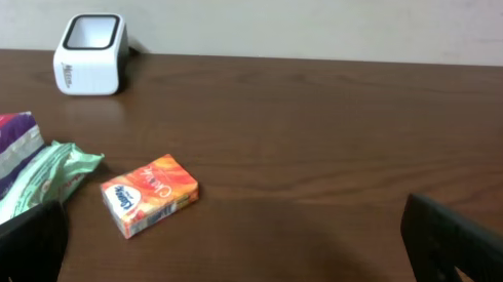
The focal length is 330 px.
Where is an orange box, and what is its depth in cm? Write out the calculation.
Pixel: (150, 193)
Endpoints: (112, 213), (186, 171)
Span in the image = √((186 − 112)² + (213 − 171)²) = 85 px
Real span ≈ 7.3 cm
Depth = focal length × real span ÷ span in the image = 330 × 7.3 ÷ 85 = 28.3 cm
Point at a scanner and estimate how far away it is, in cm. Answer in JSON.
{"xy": [90, 53], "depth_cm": 45.8}
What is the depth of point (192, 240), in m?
0.28
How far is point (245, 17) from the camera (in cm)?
57.9
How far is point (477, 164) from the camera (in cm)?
36.8
